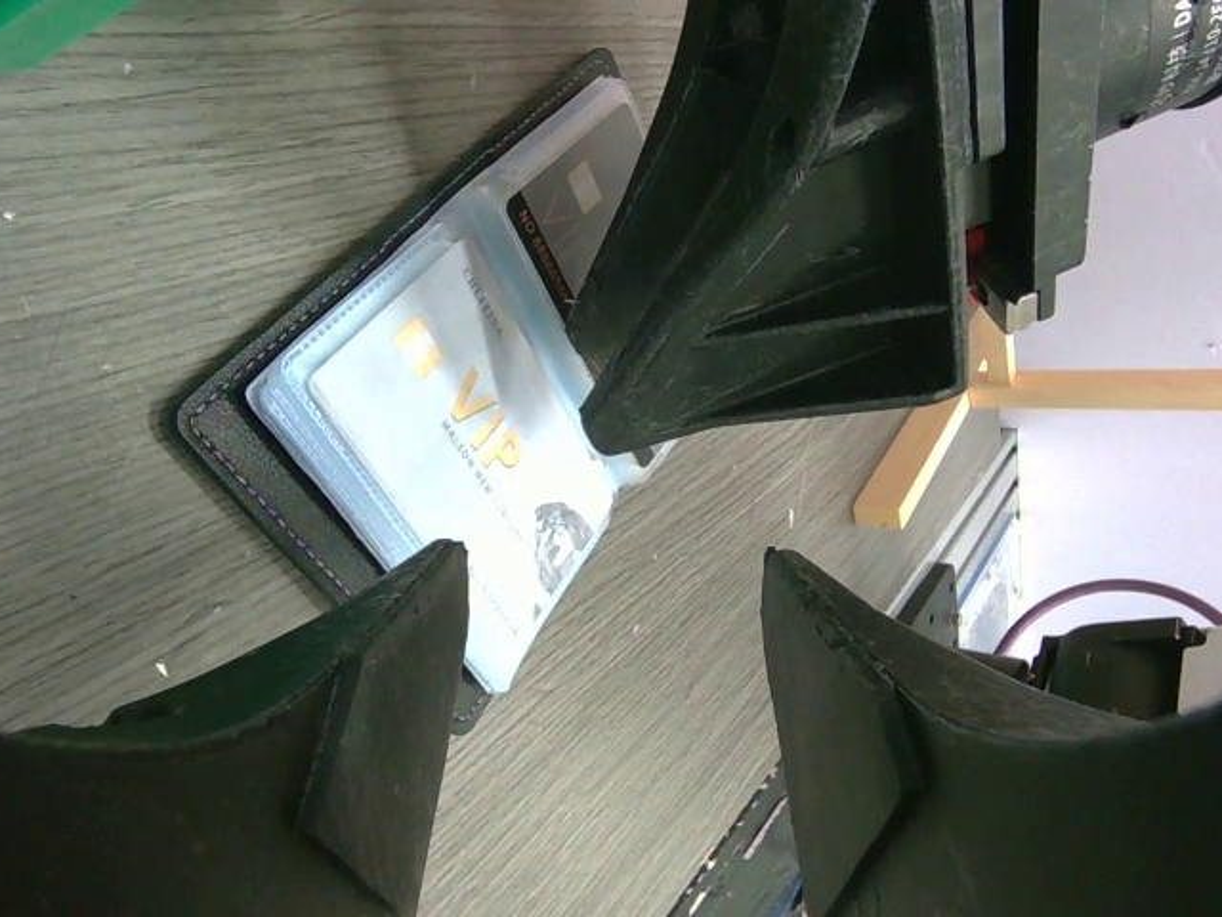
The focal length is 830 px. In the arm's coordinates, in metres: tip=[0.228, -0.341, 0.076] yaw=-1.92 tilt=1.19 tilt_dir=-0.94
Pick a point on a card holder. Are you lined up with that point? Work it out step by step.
Card holder: at (235, 449)
Spot straight below the gripper: (395, 544)
Gap right in the picture ~ -0.038 m
Gap up in the picture ~ 0.020 m
Picture right, in the arm's axes = (cos(yaw), sin(yaw)) = (cos(-1.92), sin(-1.92)) = (-0.342, -0.940)
Picture up, in the arm's axes = (-sin(yaw), cos(yaw)) = (0.940, -0.342)
Move = gap right * picture right + gap up * picture up = -0.038 * (-0.342, -0.940) + 0.020 * (0.940, -0.342) = (0.032, 0.029) m
New position = tip + move = (0.228, -0.341) + (0.032, 0.029) = (0.260, -0.312) m
Length of the move = sqrt(0.032**2 + 0.029**2) = 0.043 m
Lined up (within 0.02 m)? 0.043 >= 0.02, so no
